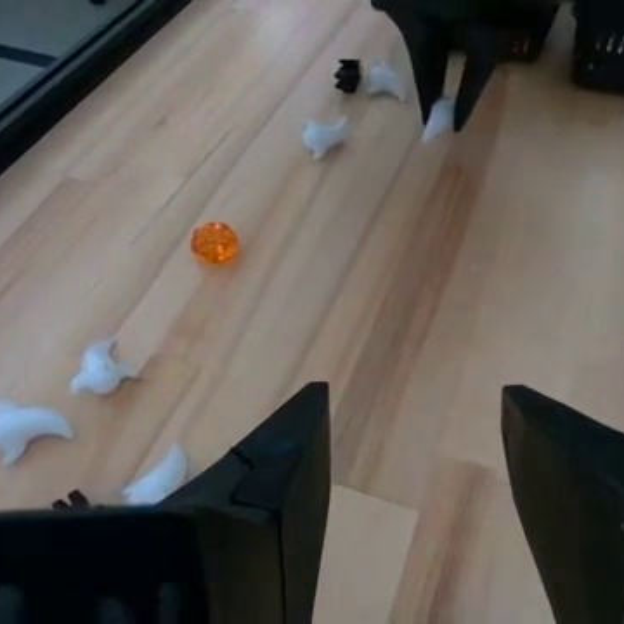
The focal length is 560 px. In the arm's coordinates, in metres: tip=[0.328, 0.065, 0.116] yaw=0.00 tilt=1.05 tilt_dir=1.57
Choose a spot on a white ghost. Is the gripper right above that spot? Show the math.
White ghost: pixel (21, 423)
Spot straight below the gripper: (416, 584)
Offset right in the image: about -0.162 m
Offset up in the image: about 0.058 m
Image right, in the arm's axes = (cos(yaw), sin(yaw)) = (cos(0.00), sin(0.00)) = (1.000, 0.000)
Image up, in the arm's axes = (-sin(yaw), cos(yaw)) = (0.000, 1.000)
Move = offset right * image right + offset up * image up = -0.162 * (1.000, 0.000) + 0.058 * (0.000, 1.000) = (-0.162, 0.058) m
New position = tip + move = (0.328, 0.065) + (-0.162, 0.058) = (0.166, 0.123) m
Length of the move = sqrt((-0.162)^2 + 0.058^2) = 0.172 m
Lined up (within 0.02 m)? 0.172 >= 0.02, so no
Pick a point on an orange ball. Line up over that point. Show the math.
Orange ball: pixel (214, 236)
Spot straight below the gripper: (416, 584)
Offset right in the image: about -0.100 m
Offset up in the image: about 0.161 m
Image right, in the arm's axes = (cos(yaw), sin(yaw)) = (cos(0.00), sin(0.00)) = (1.000, 0.000)
Image up, in the arm's axes = (-sin(yaw), cos(yaw)) = (0.000, 1.000)
Move = offset right * image right + offset up * image up = -0.100 * (1.000, 0.000) + 0.161 * (0.000, 1.000) = (-0.100, 0.161) m
New position = tip + move = (0.328, 0.065) + (-0.100, 0.161) = (0.228, 0.226) m
Length of the move = sqrt((-0.100)^2 + 0.161^2) = 0.190 m
Lined up already (within 0.02 m)? 0.190 >= 0.02, so no
